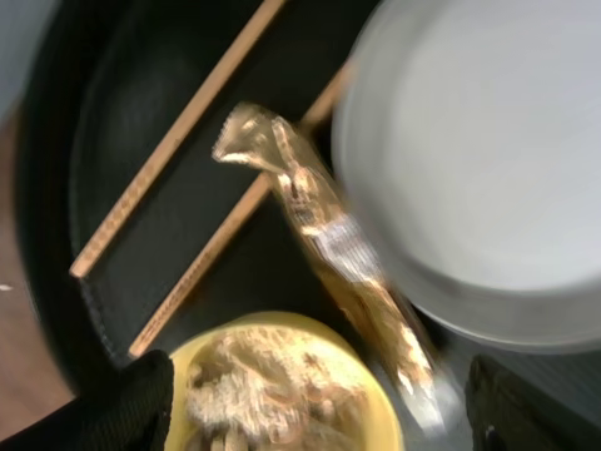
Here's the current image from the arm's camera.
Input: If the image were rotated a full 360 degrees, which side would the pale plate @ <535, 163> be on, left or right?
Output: Right
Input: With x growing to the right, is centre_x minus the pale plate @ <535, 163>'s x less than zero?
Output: Yes
